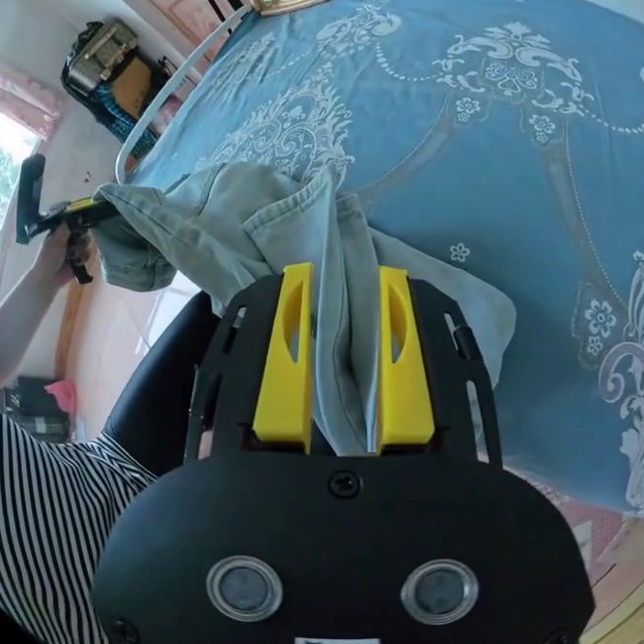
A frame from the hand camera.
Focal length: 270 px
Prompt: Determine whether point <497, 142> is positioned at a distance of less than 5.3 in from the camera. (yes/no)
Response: No.

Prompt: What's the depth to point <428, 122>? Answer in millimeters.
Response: 281 mm.

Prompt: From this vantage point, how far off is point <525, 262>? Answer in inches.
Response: 8.5 in.

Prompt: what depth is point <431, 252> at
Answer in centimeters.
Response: 26.2 cm.

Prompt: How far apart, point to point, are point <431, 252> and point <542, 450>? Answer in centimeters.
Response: 23.2 cm.

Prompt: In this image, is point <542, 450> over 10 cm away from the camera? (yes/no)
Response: Yes.

